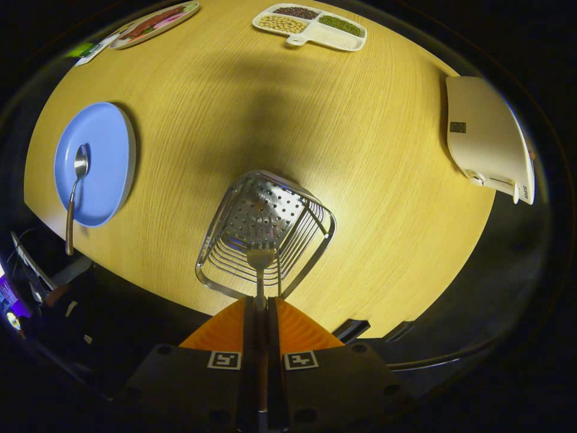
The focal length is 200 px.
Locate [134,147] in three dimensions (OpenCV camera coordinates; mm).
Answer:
(-187, -103, 175)

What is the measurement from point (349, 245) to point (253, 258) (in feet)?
0.420

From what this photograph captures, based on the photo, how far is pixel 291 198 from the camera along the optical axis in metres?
0.201

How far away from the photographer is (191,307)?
261 millimetres

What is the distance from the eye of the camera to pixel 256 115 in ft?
0.621

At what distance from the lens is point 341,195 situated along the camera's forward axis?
21.8cm

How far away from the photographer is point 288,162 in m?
0.206

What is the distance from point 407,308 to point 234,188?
14.73 inches

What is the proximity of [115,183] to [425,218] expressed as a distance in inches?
17.16

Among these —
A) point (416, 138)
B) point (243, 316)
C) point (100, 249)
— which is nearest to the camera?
point (243, 316)

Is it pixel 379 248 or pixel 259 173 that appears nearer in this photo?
pixel 259 173

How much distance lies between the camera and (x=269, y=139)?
0.198 metres

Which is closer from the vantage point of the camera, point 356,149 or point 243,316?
point 243,316

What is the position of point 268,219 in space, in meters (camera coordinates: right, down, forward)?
(-0.020, 0.003, 0.206)

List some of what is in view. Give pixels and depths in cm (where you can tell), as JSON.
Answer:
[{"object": "fork", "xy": [260, 264], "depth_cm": 16.1}, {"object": "blue plate", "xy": [111, 138], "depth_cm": 16.8}, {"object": "wire cutlery holder", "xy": [267, 234]}, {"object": "spoon", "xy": [82, 163]}]

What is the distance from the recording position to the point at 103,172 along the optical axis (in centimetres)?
18.3

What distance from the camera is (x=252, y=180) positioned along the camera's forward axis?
19.1cm

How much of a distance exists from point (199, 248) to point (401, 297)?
0.335 meters
